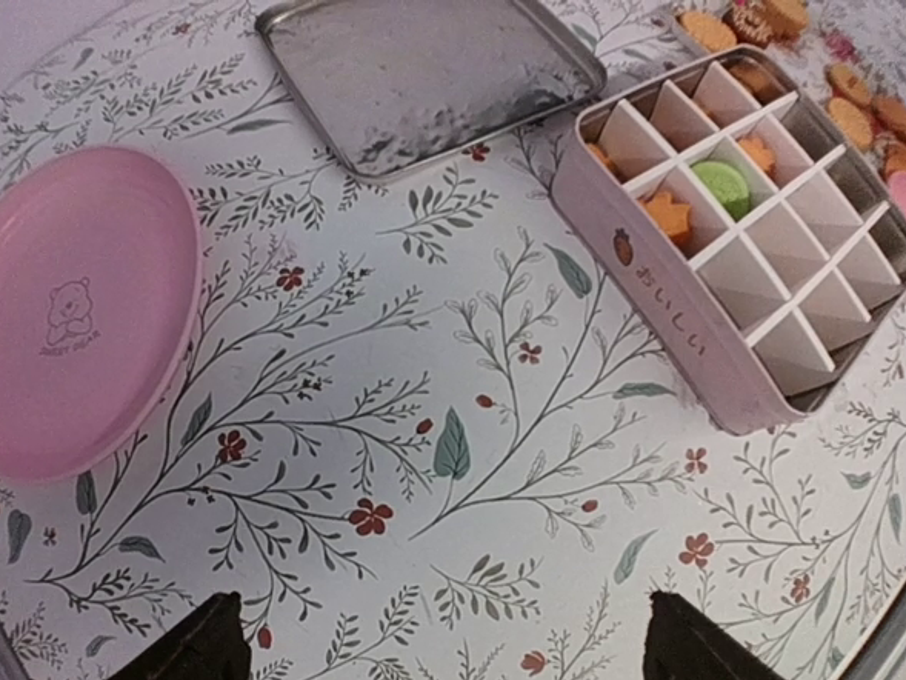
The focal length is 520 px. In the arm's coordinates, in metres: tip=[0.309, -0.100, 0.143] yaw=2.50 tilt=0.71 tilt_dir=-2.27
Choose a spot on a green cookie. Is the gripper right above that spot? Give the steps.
Green cookie: pixel (723, 180)
Going straight down, the gripper lands at: (432, 554)
Gap right in the image ≈ 0.154 m
Gap up in the image ≈ 0.182 m
Image right, in the arm's axes = (cos(yaw), sin(yaw)) = (cos(2.50), sin(2.50)) = (-0.801, 0.598)
Image up, in the arm's axes = (-sin(yaw), cos(yaw)) = (-0.598, -0.801)
Move = gap right × image right + gap up × image up = 0.154 × (-0.801, 0.598) + 0.182 × (-0.598, -0.801) = (-0.232, -0.054) m
Target = tip + move = (0.309, -0.100) + (-0.232, -0.054) = (0.077, -0.154) m
Distance to move = √((-0.232)² + (-0.054)²) = 0.238 m
Lined up (within 0.02 m)? 0.238 ≥ 0.02, so no
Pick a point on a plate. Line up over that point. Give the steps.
Plate: pixel (77, 273)
Going straight down, the gripper lands at: (432, 554)
Gap right in the image ≈ -0.208 m
Gap up in the image ≈ 0.142 m
Image right, in the arm's axes = (cos(yaw), sin(yaw)) = (cos(2.50), sin(2.50)) = (-0.801, 0.598)
Image up, in the arm's axes = (-sin(yaw), cos(yaw)) = (-0.598, -0.801)
Move = gap right × image right + gap up × image up = -0.208 × (-0.801, 0.598) + 0.142 × (-0.598, -0.801) = (0.082, -0.238) m
Target = tip + move = (0.309, -0.100) + (0.082, -0.238) = (0.391, -0.338) m
Distance to move = √(0.082² + (-0.238)²) = 0.252 m
Lined up already (within 0.02 m)? 0.252 ≥ 0.02, so no
